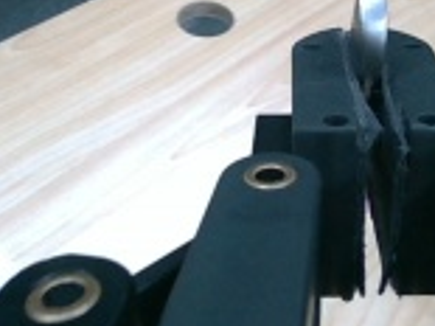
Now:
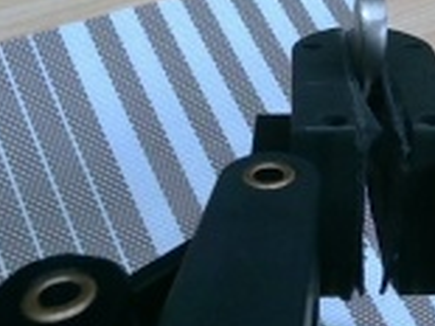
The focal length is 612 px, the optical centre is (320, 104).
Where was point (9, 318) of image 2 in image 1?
on the gripper
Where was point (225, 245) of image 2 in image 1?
on the gripper
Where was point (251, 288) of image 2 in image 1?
on the gripper
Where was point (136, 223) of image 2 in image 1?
out of view
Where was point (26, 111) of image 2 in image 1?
out of view
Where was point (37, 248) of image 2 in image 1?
out of view
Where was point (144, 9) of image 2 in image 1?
out of view
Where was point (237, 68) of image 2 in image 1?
out of view
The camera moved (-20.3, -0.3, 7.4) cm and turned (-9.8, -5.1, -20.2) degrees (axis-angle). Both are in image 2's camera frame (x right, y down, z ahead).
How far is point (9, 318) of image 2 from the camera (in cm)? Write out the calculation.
Same point in image 1: it moves with the camera, so can't triangulate
Estimated depth ≈ 5.7 cm
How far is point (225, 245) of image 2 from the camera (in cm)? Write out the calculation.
Same point in image 1: it moves with the camera, so can't triangulate
Estimated depth ≈ 6.5 cm
